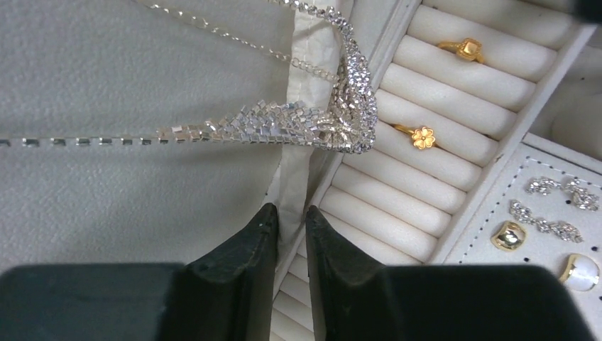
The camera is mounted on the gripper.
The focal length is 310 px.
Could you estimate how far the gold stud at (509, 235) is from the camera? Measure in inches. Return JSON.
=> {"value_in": 5.0}
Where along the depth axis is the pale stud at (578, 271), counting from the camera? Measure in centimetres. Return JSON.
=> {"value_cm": 11.6}
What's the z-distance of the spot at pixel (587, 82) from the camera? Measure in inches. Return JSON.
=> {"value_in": 4.5}
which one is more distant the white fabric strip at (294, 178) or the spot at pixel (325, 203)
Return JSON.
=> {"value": "spot at pixel (325, 203)"}
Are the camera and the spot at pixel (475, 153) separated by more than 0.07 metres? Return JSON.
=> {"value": true}
